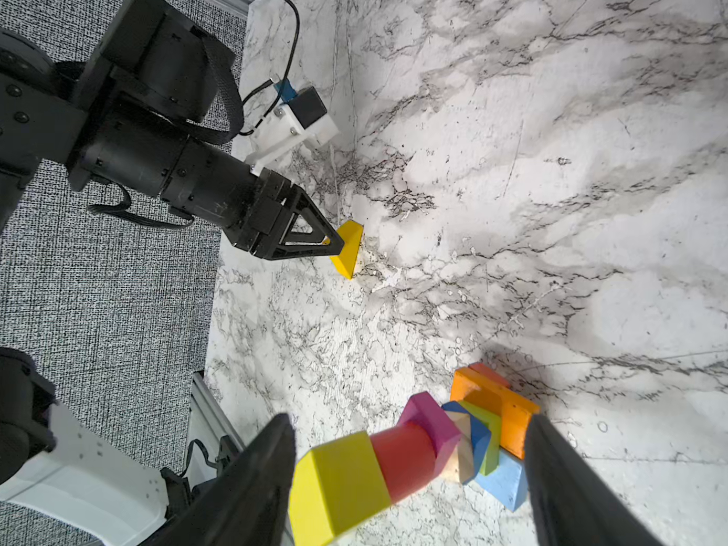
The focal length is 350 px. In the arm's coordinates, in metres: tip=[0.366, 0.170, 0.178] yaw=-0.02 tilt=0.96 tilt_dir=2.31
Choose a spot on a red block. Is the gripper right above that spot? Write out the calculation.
Red block: at (404, 452)
Going straight down, the gripper lands at: (597, 357)
Error right in the image ≈ -0.057 m
Error up in the image ≈ -0.035 m
Image right, in the arm's axes = (cos(yaw), sin(yaw)) = (cos(-0.02), sin(-0.02)) = (1.000, -0.020)
Image up, in the arm's axes = (-sin(yaw), cos(yaw)) = (0.020, 1.000)
Move = error right × image right + error up × image up = -0.057 × (1.000, -0.020) + (-0.035) × (0.020, 1.000) = (-0.058, -0.034) m
New position = tip + move = (0.366, 0.170) + (-0.058, -0.034) = (0.308, 0.136) m
Distance to move = √((-0.058)² + (-0.034)²) = 0.067 m
Lined up (within 0.02 m)? 0.067 ≥ 0.02, so no
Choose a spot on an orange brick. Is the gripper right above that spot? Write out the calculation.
Orange brick: at (474, 389)
Going straight down, the gripper lands at: (597, 357)
Error right in the image ≈ -0.070 m
Error up in the image ≈ -0.022 m
Image right, in the arm's axes = (cos(yaw), sin(yaw)) = (cos(-0.02), sin(-0.02)) = (1.000, -0.020)
Image up, in the arm's axes = (-sin(yaw), cos(yaw)) = (0.020, 1.000)
Move = error right × image right + error up × image up = -0.070 × (1.000, -0.020) + (-0.022) × (0.020, 1.000) = (-0.070, -0.021) m
New position = tip + move = (0.366, 0.170) + (-0.070, -0.021) = (0.296, 0.149) m
Distance to move = √((-0.070)² + (-0.021)²) = 0.073 m
Lined up (within 0.02 m)? 0.073 ≥ 0.02, so no
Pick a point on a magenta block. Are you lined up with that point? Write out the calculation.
Magenta block: at (422, 411)
Going straight down, the gripper lands at: (597, 357)
Error right in the image ≈ -0.065 m
Error up in the image ≈ -0.022 m
Image right, in the arm's axes = (cos(yaw), sin(yaw)) = (cos(-0.02), sin(-0.02)) = (1.000, -0.020)
Image up, in the arm's axes = (-sin(yaw), cos(yaw)) = (0.020, 1.000)
Move = error right × image right + error up × image up = -0.065 × (1.000, -0.020) + (-0.022) × (0.020, 1.000) = (-0.065, -0.021) m
New position = tip + move = (0.366, 0.170) + (-0.065, -0.021) = (0.301, 0.149) m
Distance to move = √((-0.065)² + (-0.021)²) = 0.068 m
Lined up (within 0.02 m)? 0.068 ≥ 0.02, so no
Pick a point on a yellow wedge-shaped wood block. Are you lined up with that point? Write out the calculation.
Yellow wedge-shaped wood block: at (338, 485)
Going straight down, the gripper lands at: (597, 357)
Error right in the image ≈ -0.054 m
Error up in the image ≈ -0.034 m
Image right, in the arm's axes = (cos(yaw), sin(yaw)) = (cos(-0.02), sin(-0.02)) = (1.000, -0.020)
Image up, in the arm's axes = (-sin(yaw), cos(yaw)) = (0.020, 1.000)
Move = error right × image right + error up × image up = -0.054 × (1.000, -0.020) + (-0.034) × (0.020, 1.000) = (-0.055, -0.033) m
New position = tip + move = (0.366, 0.170) + (-0.055, -0.033) = (0.311, 0.137) m
Distance to move = √((-0.055)² + (-0.033)²) = 0.064 m
Lined up (within 0.02 m)? 0.064 ≥ 0.02, so no
